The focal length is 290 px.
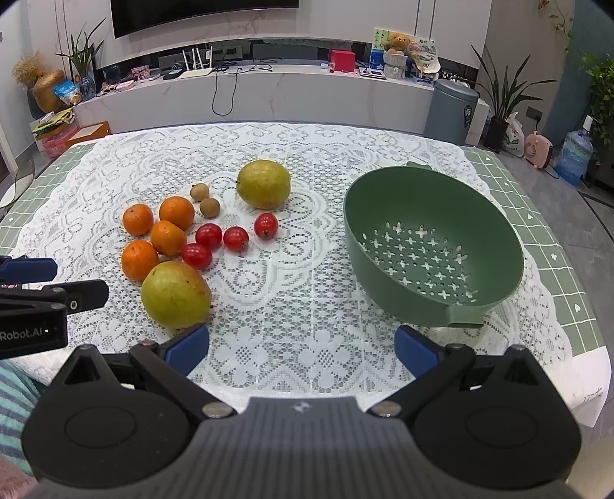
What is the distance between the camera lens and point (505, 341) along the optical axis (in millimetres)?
252

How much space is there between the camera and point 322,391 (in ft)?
0.750

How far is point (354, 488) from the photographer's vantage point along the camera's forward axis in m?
0.034

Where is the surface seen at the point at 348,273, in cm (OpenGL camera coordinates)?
(5.0, -1.6, -31.0)

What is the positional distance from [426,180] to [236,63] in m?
1.695

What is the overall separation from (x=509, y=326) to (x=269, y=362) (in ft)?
0.886

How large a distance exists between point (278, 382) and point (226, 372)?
0.154 feet

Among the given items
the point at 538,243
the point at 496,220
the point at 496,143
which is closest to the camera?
the point at 496,220

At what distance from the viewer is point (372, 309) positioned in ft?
0.927

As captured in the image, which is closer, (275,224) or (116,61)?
(275,224)

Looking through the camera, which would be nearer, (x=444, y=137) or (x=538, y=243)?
(x=538, y=243)

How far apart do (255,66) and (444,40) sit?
119.1 cm

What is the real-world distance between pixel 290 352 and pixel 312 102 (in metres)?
1.522

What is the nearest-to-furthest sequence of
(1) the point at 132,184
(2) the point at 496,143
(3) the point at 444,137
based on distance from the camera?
(1) the point at 132,184
(3) the point at 444,137
(2) the point at 496,143

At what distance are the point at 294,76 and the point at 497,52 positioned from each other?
53.16 inches

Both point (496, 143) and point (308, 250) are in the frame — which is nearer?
point (308, 250)

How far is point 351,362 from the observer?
0.806 feet

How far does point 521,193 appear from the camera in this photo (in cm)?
45.8

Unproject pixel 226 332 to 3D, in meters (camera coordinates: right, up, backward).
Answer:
(-0.073, -0.070, -0.263)

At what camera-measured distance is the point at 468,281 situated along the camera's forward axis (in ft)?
0.987

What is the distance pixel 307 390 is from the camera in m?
0.228

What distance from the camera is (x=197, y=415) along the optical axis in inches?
2.06

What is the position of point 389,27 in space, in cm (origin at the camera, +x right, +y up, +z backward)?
(51.3, 136.2, -122.9)
